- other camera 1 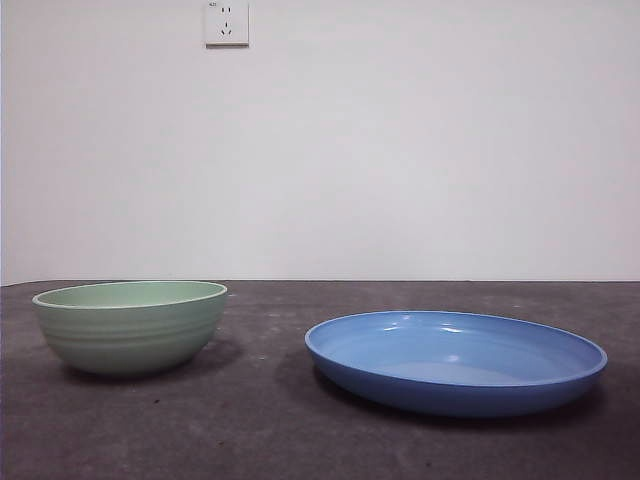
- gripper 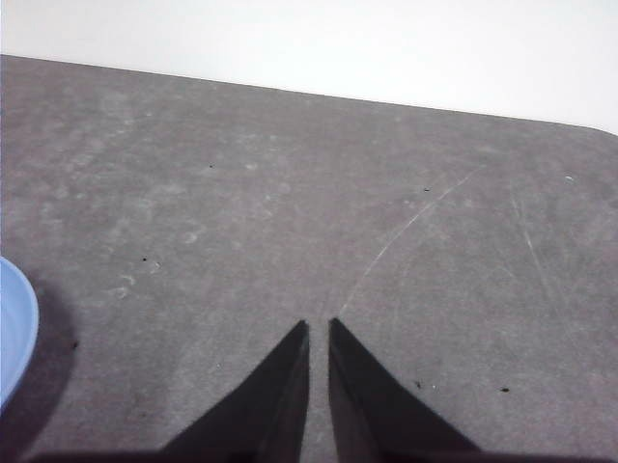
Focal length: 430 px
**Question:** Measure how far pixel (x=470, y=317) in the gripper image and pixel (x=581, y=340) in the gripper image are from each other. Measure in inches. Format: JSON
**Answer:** {"estimate_in": 3.1}

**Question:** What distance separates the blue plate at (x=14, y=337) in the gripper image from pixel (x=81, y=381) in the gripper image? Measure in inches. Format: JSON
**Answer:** {"estimate_in": 1.9}

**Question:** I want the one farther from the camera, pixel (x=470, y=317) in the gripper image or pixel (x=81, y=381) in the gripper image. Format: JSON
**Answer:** {"estimate": "pixel (x=470, y=317) in the gripper image"}

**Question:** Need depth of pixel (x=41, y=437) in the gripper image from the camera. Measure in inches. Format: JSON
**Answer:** {"estimate_in": 8.0}

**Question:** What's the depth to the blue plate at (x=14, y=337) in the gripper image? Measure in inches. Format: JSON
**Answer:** {"estimate_in": 9.4}

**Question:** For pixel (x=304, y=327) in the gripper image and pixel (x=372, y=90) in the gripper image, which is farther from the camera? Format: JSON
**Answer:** {"estimate": "pixel (x=372, y=90) in the gripper image"}

